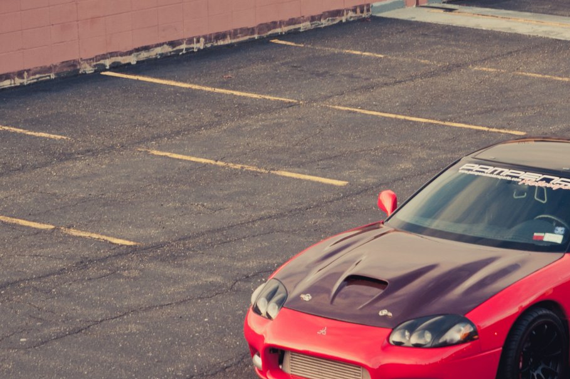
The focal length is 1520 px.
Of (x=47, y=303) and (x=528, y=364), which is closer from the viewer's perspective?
(x=528, y=364)

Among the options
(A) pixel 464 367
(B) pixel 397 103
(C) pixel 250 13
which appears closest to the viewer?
(A) pixel 464 367

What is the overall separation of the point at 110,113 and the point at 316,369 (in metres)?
9.53

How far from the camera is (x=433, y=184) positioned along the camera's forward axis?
34.5 feet

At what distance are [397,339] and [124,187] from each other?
6.48 metres

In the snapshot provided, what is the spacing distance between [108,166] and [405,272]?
22.6 feet

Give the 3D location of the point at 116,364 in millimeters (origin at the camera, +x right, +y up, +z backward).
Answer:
(-1130, -1171, -10263)

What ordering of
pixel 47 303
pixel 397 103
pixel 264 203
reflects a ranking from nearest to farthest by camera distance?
pixel 47 303 < pixel 264 203 < pixel 397 103

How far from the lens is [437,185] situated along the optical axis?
1046 centimetres

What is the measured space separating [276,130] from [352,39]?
5.23 metres

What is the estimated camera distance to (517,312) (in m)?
8.98

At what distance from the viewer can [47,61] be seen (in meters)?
20.1

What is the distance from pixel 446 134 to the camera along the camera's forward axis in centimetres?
1636

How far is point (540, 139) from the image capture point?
10918mm

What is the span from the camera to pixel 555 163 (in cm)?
1016

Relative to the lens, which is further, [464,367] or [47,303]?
[47,303]

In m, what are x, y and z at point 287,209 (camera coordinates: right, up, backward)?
(0.02, -0.18, -13.84)

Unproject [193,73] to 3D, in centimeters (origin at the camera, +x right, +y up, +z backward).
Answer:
(-120, 153, -2004)

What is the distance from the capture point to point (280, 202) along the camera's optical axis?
14057 millimetres

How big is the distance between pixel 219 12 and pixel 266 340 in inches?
505

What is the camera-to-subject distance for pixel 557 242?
9549mm

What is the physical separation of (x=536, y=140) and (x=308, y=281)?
7.49 feet

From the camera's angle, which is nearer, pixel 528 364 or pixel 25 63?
pixel 528 364
